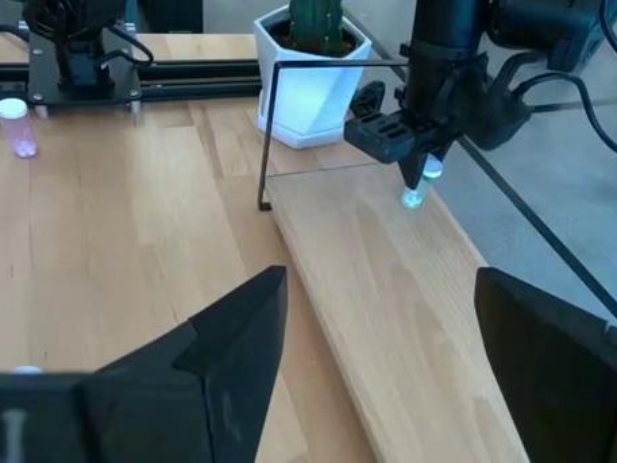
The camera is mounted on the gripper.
Operator: How much does the wrist need to advance for the fingertips to be even with the paler wooden board at x=389, y=259 (centimeters)?
Robot: 30.0
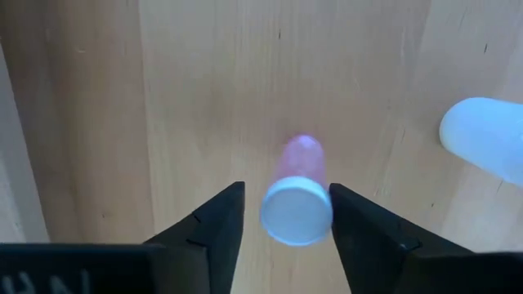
Operator: How much does the wrist need to advance for the fingertips to be even with the small bottle at x=482, y=122 (centimeters)?
Robot: 2.1
